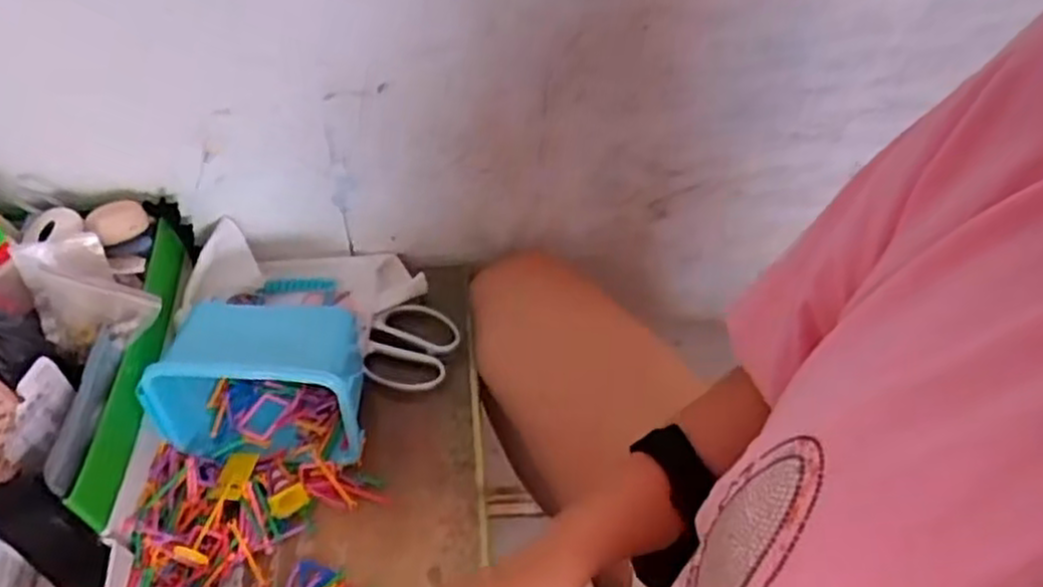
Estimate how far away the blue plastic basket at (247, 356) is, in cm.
67.1
